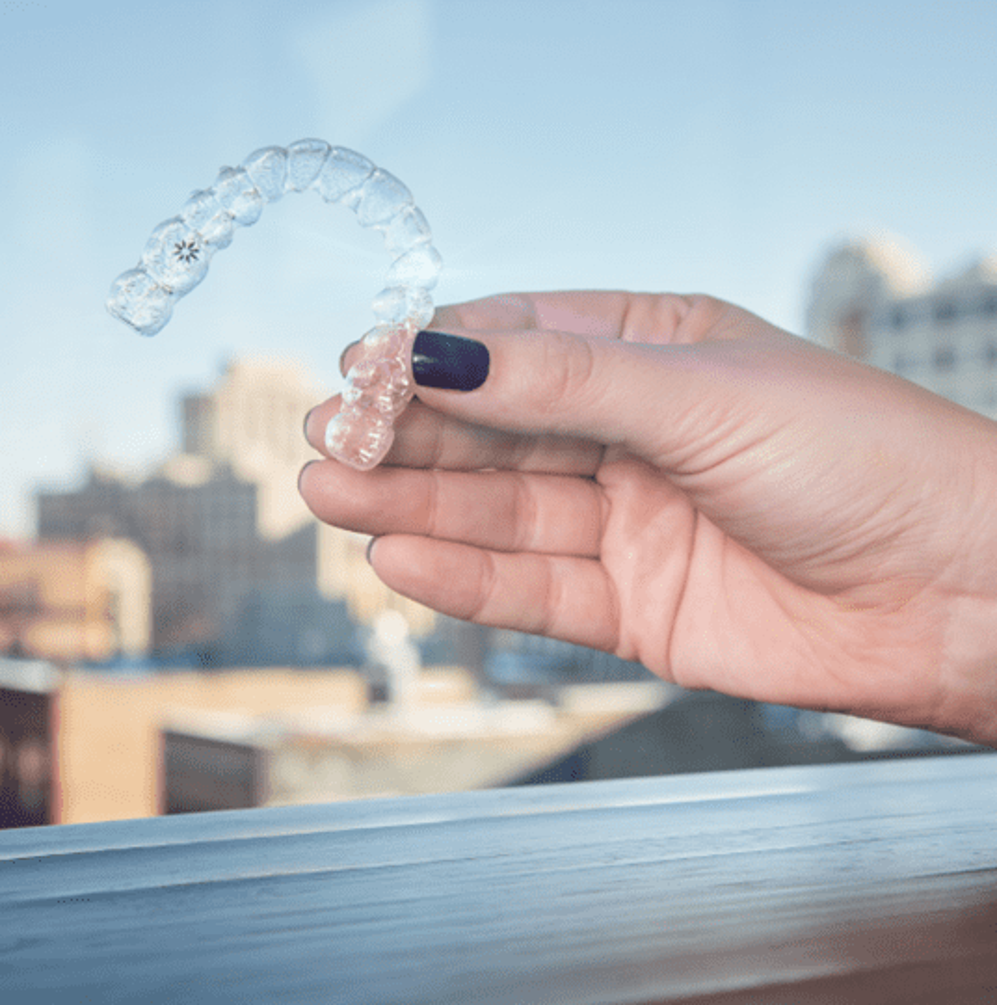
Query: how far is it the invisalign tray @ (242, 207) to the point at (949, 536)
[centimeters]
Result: Looks like 14 cm.
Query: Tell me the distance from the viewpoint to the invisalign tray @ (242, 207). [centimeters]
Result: About 26 cm.
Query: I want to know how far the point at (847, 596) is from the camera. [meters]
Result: The depth is 0.27 m.
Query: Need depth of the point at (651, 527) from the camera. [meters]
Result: 0.29 m or so.
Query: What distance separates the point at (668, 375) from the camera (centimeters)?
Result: It's 24 cm away.
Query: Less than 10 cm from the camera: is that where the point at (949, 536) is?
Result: no
